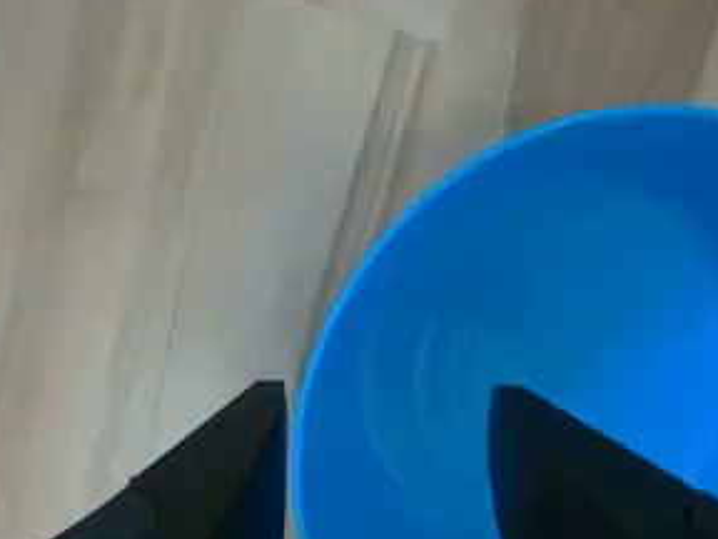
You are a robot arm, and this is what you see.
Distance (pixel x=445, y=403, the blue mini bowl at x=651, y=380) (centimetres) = 4.7
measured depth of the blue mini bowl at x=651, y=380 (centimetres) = 18.1
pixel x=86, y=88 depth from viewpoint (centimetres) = 16.0
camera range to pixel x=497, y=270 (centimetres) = 17.0
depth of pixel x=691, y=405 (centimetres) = 18.3
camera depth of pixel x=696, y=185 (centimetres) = 16.0
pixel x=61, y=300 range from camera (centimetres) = 16.7
